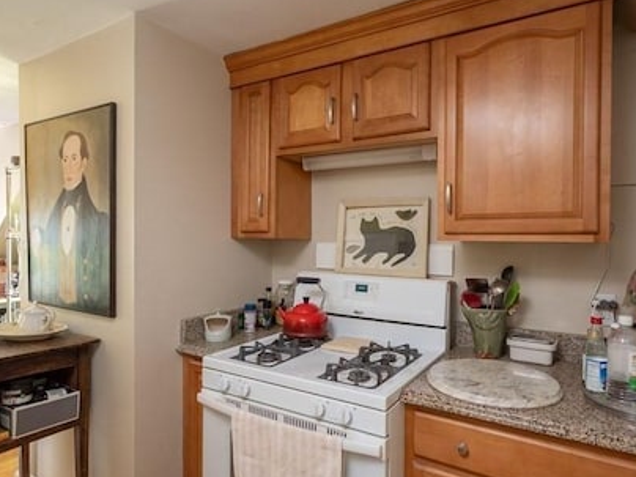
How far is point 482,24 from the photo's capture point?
142 cm

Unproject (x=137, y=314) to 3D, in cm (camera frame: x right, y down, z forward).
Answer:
(-73, 31, 176)

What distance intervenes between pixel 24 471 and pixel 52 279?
3.23 ft

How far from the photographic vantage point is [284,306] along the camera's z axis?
223 cm

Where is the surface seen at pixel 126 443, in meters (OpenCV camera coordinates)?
(-0.79, 0.85, 1.78)

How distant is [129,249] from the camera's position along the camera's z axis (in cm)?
176

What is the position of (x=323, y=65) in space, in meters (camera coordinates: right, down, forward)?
(0.03, -0.77, 1.84)

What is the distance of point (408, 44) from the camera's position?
1.60 m

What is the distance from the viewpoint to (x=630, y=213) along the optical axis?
4.83 feet

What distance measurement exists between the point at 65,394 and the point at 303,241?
127 centimetres

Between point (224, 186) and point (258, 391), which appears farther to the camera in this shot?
point (224, 186)

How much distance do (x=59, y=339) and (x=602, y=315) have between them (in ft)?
7.25

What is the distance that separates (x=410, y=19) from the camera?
157cm

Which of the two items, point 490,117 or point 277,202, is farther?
point 277,202

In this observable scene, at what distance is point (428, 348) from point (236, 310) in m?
1.01

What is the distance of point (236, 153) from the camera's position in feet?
7.07

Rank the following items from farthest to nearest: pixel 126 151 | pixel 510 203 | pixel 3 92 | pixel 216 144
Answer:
pixel 3 92
pixel 216 144
pixel 126 151
pixel 510 203

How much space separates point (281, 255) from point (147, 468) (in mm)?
1188

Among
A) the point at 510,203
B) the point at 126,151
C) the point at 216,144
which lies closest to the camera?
the point at 510,203

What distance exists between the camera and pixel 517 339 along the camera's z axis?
5.17 ft

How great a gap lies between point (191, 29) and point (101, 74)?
439 mm

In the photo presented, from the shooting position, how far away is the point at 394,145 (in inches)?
68.9

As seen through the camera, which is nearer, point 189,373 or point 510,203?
point 510,203
